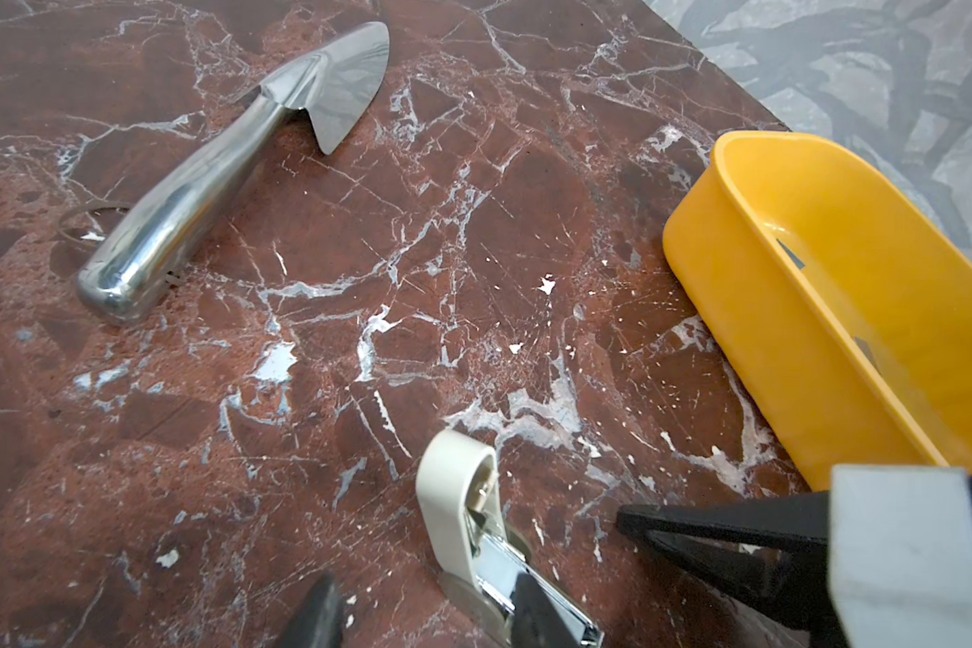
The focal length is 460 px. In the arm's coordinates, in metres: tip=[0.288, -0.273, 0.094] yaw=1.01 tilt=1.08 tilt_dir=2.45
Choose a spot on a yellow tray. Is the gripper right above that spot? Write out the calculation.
Yellow tray: pixel (931, 403)
Spot straight below the gripper: (362, 633)
Error right in the picture ≈ 0.364 m
Error up in the picture ≈ 0.122 m
Picture right, in the arm's axes = (cos(yaw), sin(yaw)) = (cos(1.01), sin(1.01)) = (0.532, 0.847)
Picture up, in the arm's axes = (-sin(yaw), cos(yaw)) = (-0.847, 0.532)
Move = error right · picture right + error up · picture up = 0.364 · (0.532, 0.847) + 0.122 · (-0.847, 0.532) = (0.090, 0.373) m
New position = tip + move = (0.288, -0.273) + (0.090, 0.373) = (0.378, 0.100) m
Length of the move = √(0.090² + 0.373²) = 0.384 m
Lined up (within 0.02 m)? 0.384 ≥ 0.02, so no
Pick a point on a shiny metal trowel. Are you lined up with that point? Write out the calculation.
Shiny metal trowel: pixel (330, 81)
Spot straight below the gripper: (362, 633)
Error right in the picture ≈ -0.041 m
Error up in the picture ≈ 0.257 m
Picture right, in the arm's axes = (cos(yaw), sin(yaw)) = (cos(1.01), sin(1.01)) = (0.532, 0.847)
Picture up, in the arm's axes = (-sin(yaw), cos(yaw)) = (-0.847, 0.532)
Move = error right · picture right + error up · picture up = -0.041 · (0.532, 0.847) + 0.257 · (-0.847, 0.532) = (-0.239, 0.102) m
New position = tip + move = (0.288, -0.273) + (-0.239, 0.102) = (0.049, -0.171) m
Length of the move = √((-0.239)² + 0.102²) = 0.260 m
Lined up (within 0.02 m)? 0.260 ≥ 0.02, so no
